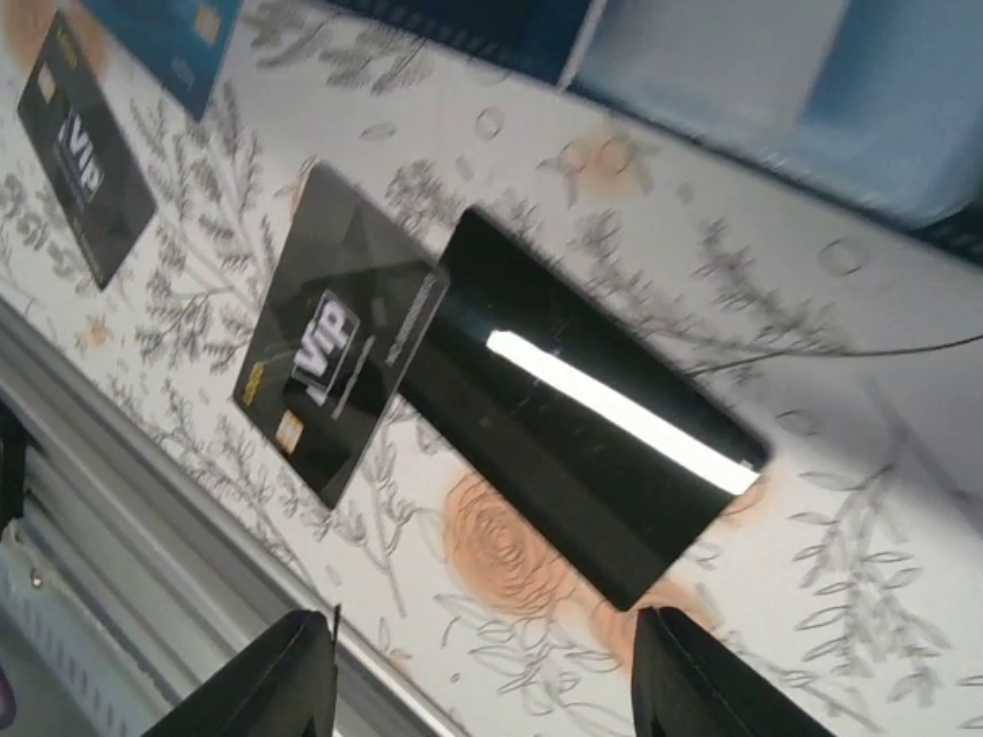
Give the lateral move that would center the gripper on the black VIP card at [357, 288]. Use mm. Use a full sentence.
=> The side-to-side move that centers the gripper on the black VIP card at [357, 288] is 37 mm left.
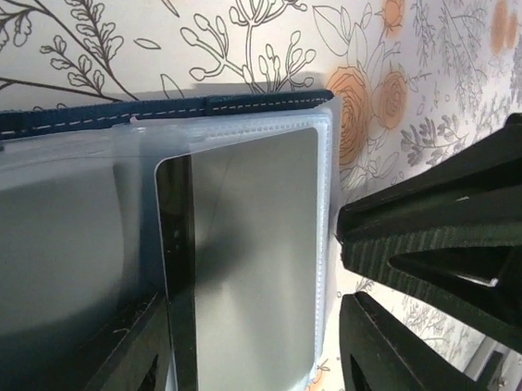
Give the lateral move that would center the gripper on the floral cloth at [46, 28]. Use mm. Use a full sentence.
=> The side-to-side move that centers the gripper on the floral cloth at [46, 28] is 40 mm left.
